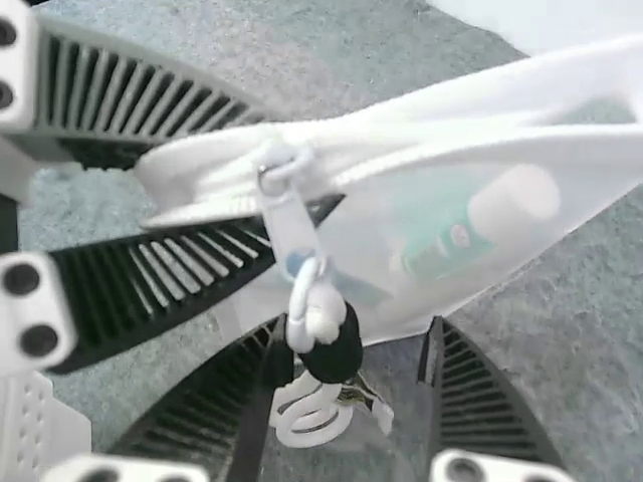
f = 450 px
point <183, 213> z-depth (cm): 11.1
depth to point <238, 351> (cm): 11.2
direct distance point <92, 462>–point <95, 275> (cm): 3.8
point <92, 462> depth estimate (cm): 7.1
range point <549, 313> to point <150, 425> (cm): 26.1
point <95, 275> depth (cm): 9.5
